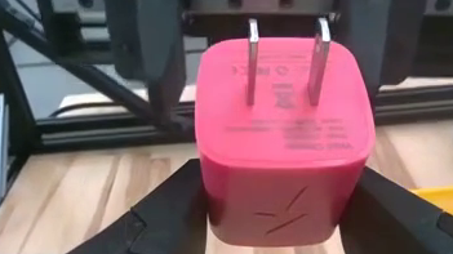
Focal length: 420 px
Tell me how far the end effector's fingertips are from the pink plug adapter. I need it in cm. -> 3.3 cm
